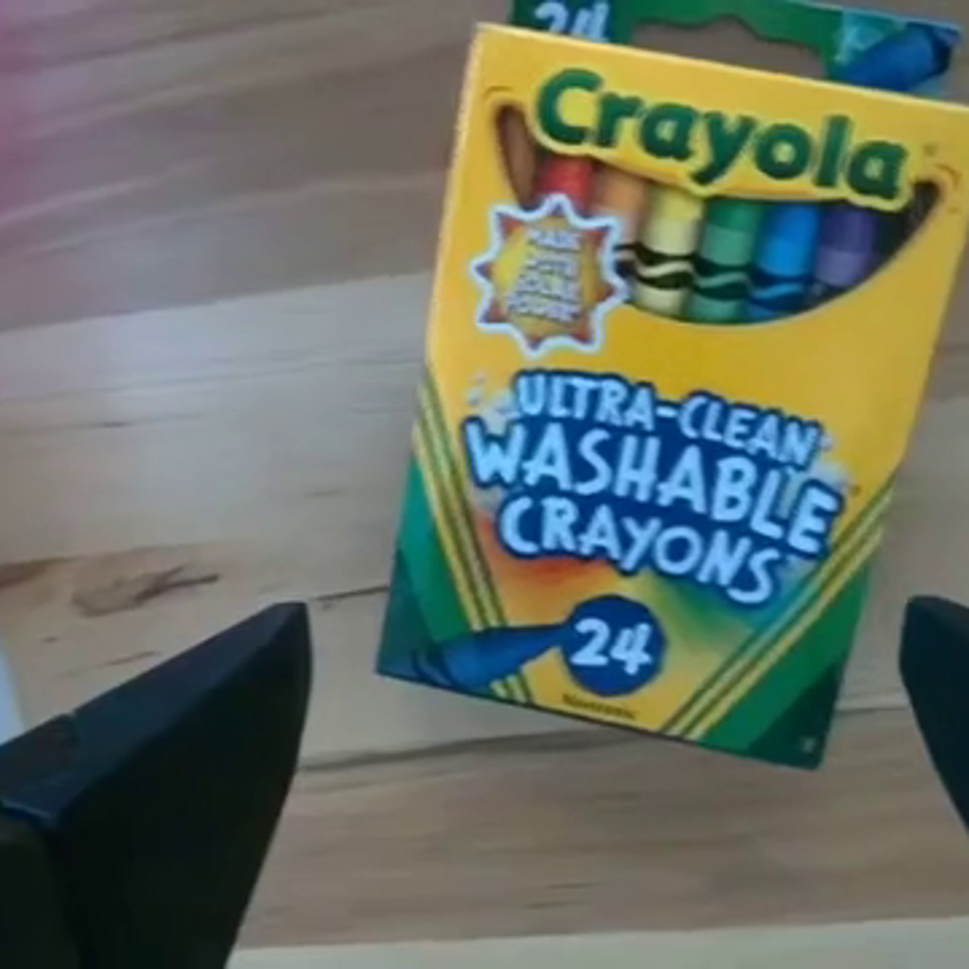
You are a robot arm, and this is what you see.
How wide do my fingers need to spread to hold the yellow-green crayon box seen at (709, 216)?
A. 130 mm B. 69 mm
B
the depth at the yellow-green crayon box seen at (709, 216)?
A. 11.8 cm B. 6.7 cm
A
